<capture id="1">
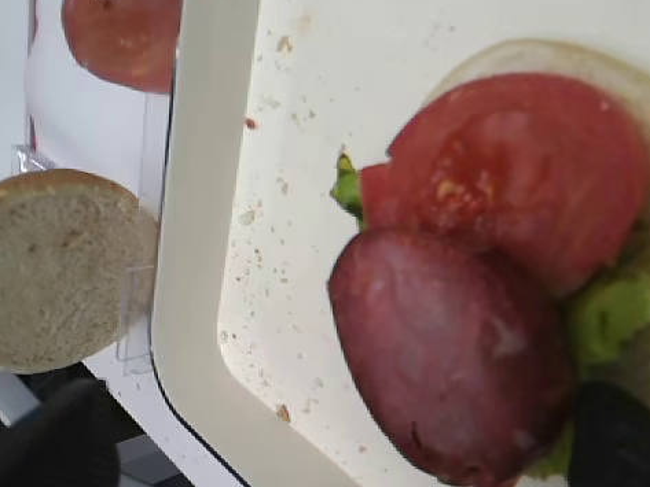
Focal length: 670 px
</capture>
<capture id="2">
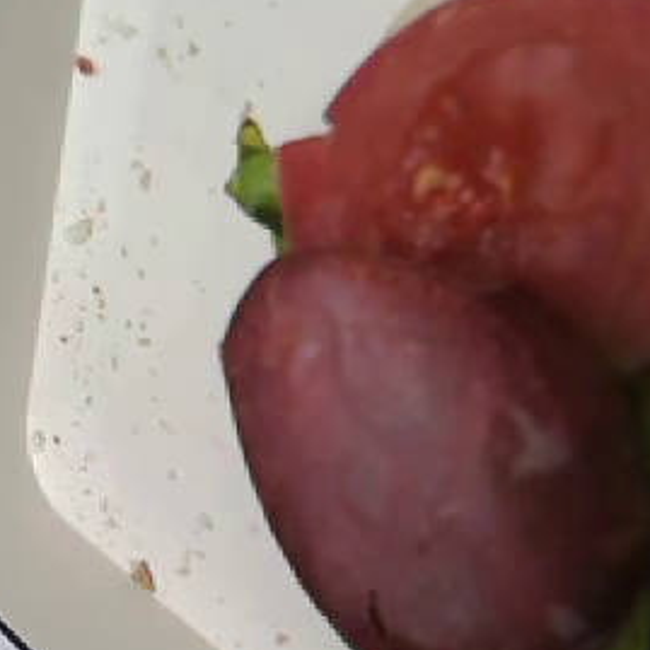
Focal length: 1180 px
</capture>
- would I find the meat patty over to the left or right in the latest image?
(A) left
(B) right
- (B)
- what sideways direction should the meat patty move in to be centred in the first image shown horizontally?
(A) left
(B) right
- (A)
